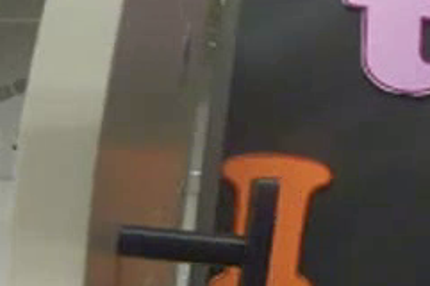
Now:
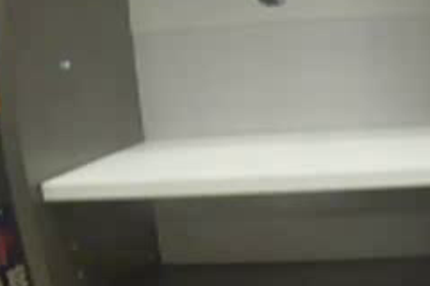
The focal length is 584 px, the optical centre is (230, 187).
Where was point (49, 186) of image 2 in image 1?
out of view
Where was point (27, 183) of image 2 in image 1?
out of view
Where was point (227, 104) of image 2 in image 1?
out of view
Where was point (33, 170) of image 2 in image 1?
out of view
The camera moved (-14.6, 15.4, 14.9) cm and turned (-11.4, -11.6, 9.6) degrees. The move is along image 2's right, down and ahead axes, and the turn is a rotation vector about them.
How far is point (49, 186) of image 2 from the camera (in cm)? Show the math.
Match in image 1: out of view, so can't triangulate
Depth ≈ 46.3 cm
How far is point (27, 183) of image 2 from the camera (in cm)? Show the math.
Match in image 1: out of view, so can't triangulate
Depth ≈ 44.4 cm
